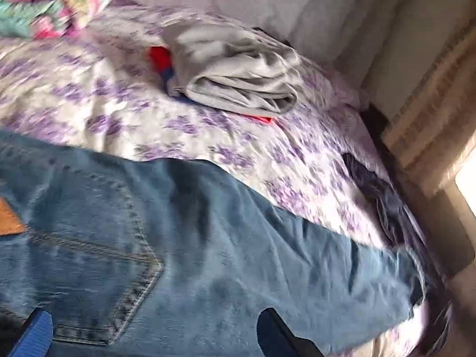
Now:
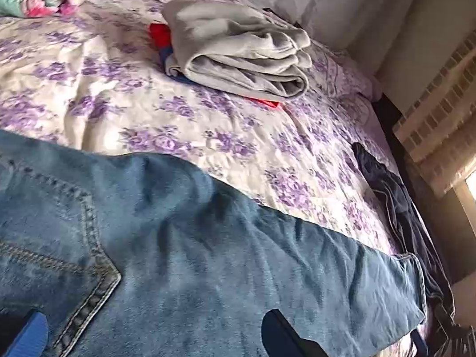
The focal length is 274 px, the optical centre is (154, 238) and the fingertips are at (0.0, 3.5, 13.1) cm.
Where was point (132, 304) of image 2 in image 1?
[172, 292]
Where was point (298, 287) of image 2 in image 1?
[305, 281]
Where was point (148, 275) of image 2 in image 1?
[184, 266]
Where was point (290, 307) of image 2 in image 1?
[300, 298]
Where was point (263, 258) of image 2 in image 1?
[276, 255]
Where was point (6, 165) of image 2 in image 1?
[47, 165]
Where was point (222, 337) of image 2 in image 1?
[247, 322]
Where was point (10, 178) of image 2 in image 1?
[52, 176]
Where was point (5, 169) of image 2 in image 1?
[46, 169]
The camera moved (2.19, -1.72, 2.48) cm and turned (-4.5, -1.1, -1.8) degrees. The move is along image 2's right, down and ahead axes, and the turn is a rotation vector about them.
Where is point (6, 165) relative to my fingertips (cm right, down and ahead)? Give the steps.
In image 1: (47, 165)
Lens distortion: too large to triangulate
Depth by eye ≈ 13.9 cm
Right of the camera ≈ -8.6 cm
Down from the camera ≈ -4.3 cm
From the fingertips = (right, down, depth) − fingertips = (-8.6, -4.3, 13.9) − (0.0, 3.5, 13.1) = (-8.6, -7.8, 0.8) cm
Is that point where the fingertips would close? no
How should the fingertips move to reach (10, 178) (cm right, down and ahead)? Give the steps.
In image 1: (52, 176)
Lens distortion: too large to triangulate
Depth by eye ≈ 13.8 cm
Right of the camera ≈ -8.2 cm
Down from the camera ≈ -3.4 cm
From the fingertips = (right, down, depth) − fingertips = (-8.2, -3.4, 13.8) − (0.0, 3.5, 13.1) = (-8.2, -6.9, 0.7) cm
Is that point where the fingertips would close? no
